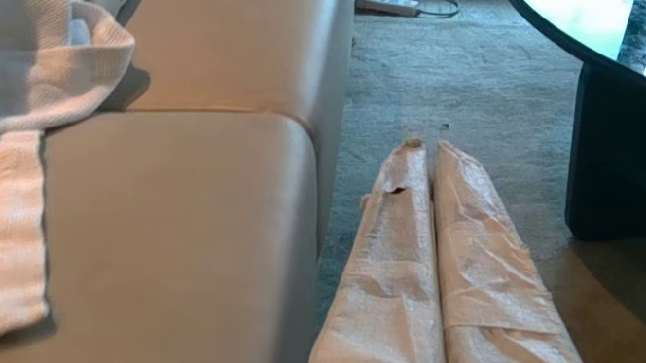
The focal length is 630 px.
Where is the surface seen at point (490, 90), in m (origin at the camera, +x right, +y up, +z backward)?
(0.406, 0.220, -1.499)

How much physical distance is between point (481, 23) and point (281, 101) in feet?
4.339

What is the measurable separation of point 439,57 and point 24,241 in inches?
53.30

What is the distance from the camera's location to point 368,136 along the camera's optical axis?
134.7 centimetres

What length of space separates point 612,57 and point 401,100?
0.798m

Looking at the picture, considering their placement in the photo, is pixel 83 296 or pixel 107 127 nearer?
pixel 83 296

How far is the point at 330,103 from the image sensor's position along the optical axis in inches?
30.29

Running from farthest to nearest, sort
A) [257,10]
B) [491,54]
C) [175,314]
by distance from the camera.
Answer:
[491,54], [257,10], [175,314]

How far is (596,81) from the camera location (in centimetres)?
88.0

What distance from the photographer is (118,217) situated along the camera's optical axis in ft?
1.566

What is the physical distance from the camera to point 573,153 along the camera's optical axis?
0.977 meters

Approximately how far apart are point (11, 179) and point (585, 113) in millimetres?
764

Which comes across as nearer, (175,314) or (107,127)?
(175,314)

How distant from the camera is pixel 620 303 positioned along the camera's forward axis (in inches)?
37.56

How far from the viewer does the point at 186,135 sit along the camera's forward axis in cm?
58.4

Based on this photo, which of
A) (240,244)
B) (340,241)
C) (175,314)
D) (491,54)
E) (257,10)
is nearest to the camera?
(175,314)

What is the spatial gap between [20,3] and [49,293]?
304mm

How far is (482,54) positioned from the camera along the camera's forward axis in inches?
65.06

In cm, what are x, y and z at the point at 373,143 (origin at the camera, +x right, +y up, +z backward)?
(10.7, 7.9, -132.6)

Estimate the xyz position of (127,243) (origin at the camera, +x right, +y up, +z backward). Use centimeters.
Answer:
(-13.7, -4.4, -45.4)

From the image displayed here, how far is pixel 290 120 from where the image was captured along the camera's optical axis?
627 mm

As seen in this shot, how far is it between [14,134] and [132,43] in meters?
0.159

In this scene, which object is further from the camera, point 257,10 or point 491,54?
point 491,54
